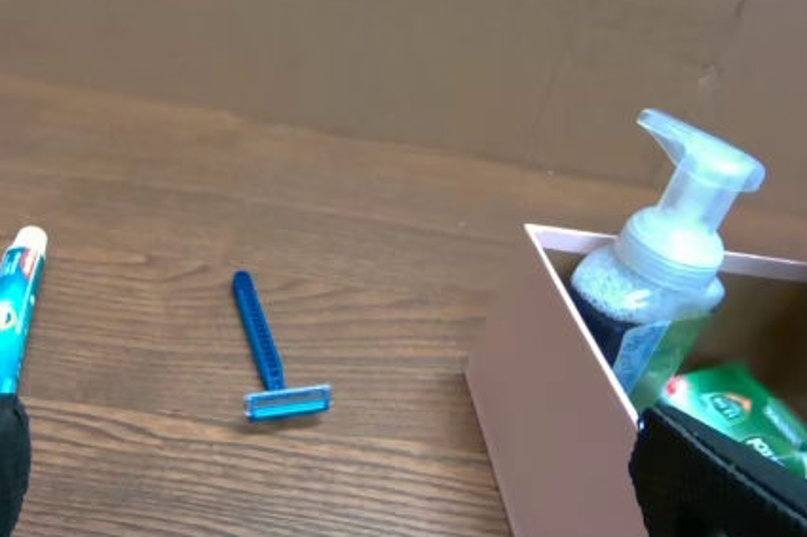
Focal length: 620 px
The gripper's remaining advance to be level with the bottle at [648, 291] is 15.6cm.
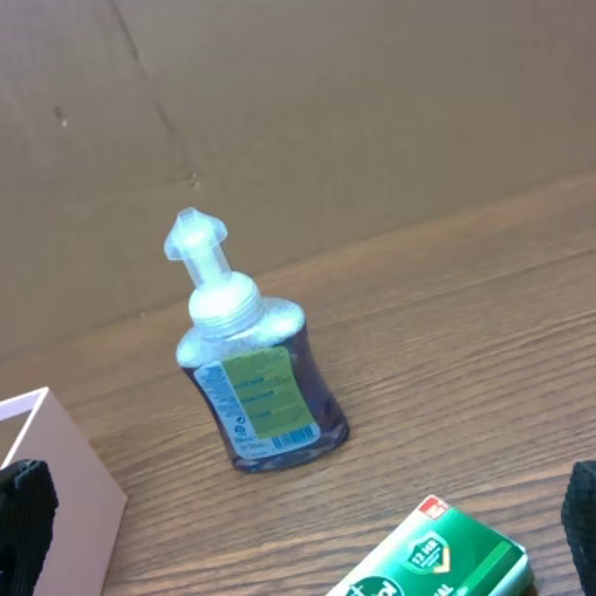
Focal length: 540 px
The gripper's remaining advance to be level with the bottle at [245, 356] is 19.5cm.
